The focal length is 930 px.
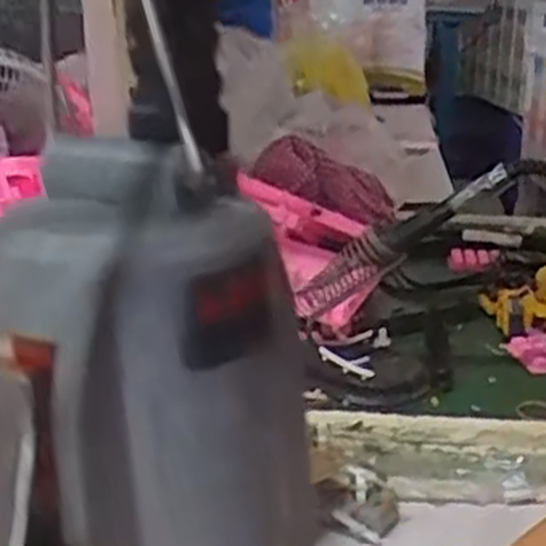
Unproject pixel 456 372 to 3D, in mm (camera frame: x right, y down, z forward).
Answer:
(145, 79, 721)

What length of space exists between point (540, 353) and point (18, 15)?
1.80 m

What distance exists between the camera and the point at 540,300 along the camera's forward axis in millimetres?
819

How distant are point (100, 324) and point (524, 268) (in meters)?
0.86

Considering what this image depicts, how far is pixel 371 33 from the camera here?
1.97 meters

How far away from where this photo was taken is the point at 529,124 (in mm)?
2046

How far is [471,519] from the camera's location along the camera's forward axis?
0.54m

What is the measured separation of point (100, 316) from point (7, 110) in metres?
1.25

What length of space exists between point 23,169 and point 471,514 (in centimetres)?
42.4

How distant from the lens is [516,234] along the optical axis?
3.471ft

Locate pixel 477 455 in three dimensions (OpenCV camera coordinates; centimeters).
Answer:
(13.3, 11.8, 58.6)

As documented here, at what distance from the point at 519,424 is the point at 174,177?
547mm

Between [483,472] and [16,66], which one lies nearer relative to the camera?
[483,472]

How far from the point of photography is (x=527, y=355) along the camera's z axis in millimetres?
742

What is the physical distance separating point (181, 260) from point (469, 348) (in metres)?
0.69

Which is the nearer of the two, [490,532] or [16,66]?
[490,532]

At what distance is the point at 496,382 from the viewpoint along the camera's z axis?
2.314 ft

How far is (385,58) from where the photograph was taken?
201.4 cm

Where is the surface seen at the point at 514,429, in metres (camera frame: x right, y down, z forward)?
(0.162, 0.104, 0.605)

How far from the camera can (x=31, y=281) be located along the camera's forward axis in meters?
0.10
